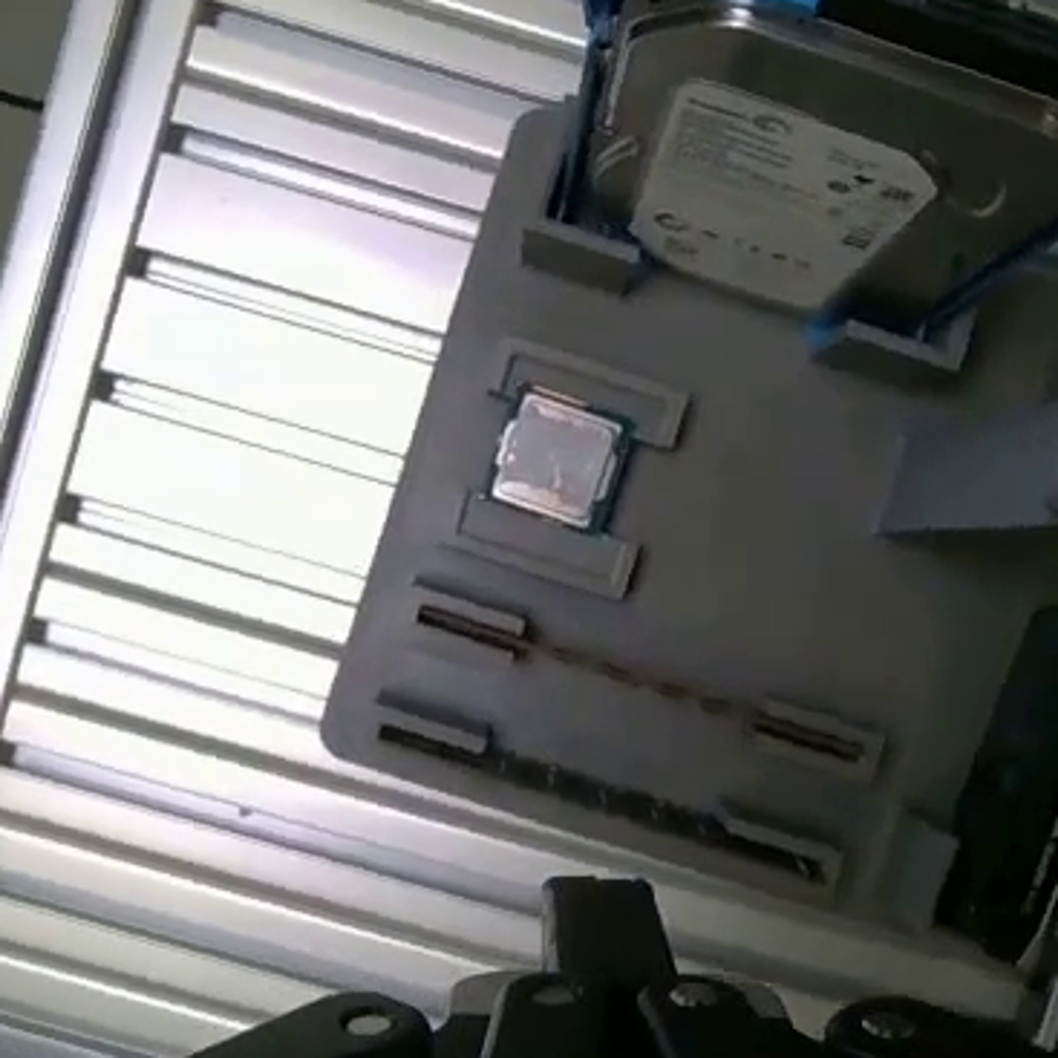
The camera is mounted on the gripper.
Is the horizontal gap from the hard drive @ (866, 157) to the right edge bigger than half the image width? No.
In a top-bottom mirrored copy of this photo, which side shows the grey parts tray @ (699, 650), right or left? Right.
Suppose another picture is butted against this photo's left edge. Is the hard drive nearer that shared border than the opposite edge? No.
